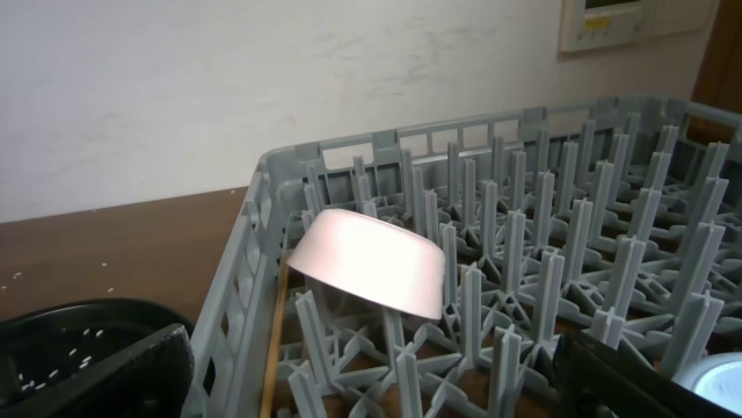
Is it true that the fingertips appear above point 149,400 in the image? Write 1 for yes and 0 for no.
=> 1
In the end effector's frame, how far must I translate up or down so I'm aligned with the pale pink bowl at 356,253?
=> 5.3 centimeters down
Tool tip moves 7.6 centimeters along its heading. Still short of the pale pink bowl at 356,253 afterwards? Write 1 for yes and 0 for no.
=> 1
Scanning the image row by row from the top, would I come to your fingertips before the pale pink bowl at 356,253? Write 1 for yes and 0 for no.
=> 0
